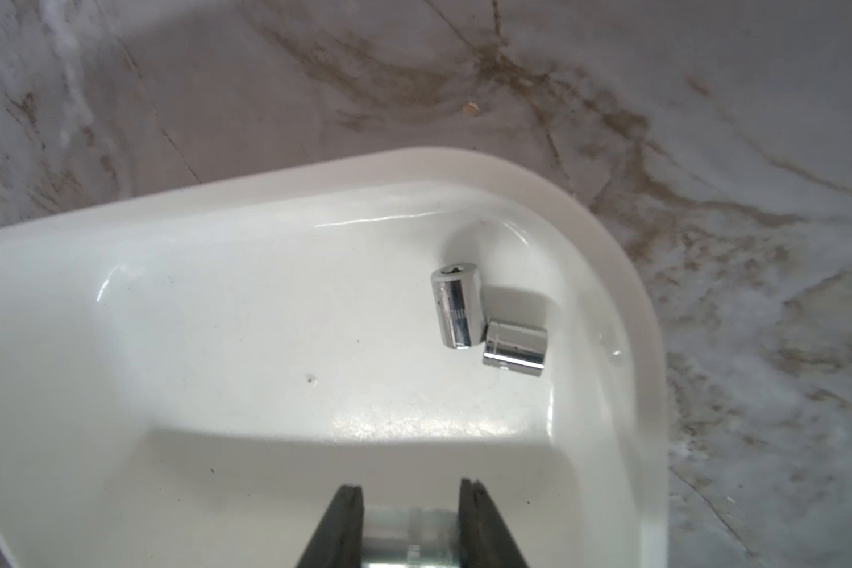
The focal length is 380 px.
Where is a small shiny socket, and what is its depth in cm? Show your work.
Location: (517, 343)
Edge pixels: (485, 341), (545, 353)
Size in pixels = √((545 − 485)² + (353 − 341)²) = 61 px
True size ≈ 2.1 cm
Depth = focal length × true size / size in pixels = 380 × 2.1 / 61 = 13.1 cm
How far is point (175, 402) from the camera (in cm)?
20.2
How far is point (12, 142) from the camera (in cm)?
18.4
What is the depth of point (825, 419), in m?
0.133
